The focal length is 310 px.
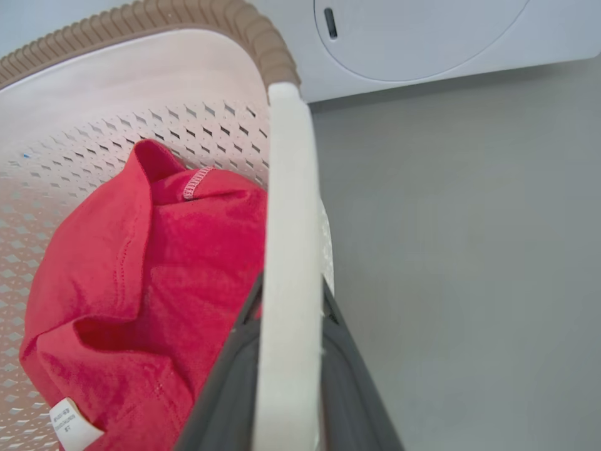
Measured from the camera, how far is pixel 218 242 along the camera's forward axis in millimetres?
164

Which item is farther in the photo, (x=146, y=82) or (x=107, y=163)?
(x=107, y=163)

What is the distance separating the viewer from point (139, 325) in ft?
0.539

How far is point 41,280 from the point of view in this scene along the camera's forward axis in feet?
0.554

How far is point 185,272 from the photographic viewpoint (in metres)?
0.164

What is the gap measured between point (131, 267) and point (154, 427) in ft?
0.273

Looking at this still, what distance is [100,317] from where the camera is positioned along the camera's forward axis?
15.7 cm

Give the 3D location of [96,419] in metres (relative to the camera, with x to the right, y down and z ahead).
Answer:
(-0.106, 0.101, 0.151)

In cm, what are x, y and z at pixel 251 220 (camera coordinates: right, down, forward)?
(-2.5, -0.2, 16.2)

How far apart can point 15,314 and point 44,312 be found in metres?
0.084

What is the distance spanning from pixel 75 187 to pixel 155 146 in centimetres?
9.6

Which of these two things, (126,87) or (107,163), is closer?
(126,87)

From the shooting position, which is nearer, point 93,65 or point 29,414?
point 93,65

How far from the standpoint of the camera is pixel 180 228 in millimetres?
168

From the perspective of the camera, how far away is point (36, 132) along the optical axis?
17.3 centimetres

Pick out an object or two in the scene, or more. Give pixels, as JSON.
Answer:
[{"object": "white washer", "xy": [447, 44]}]

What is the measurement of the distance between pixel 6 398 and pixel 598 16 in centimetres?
41.8

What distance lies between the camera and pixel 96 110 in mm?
156
